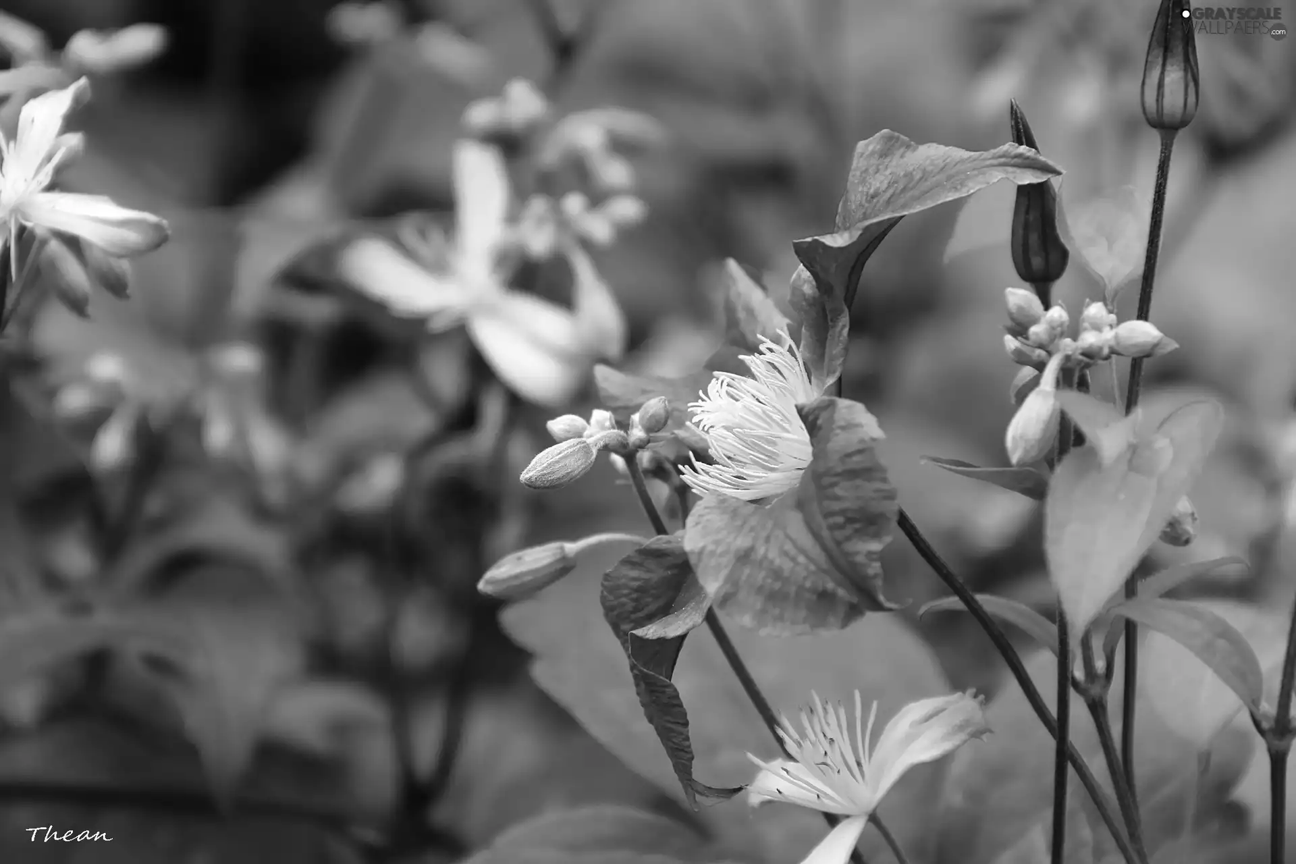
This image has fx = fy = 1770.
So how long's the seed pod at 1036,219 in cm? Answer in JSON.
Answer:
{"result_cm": 2.1}
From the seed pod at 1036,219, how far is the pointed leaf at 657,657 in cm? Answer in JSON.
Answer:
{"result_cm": 6.0}
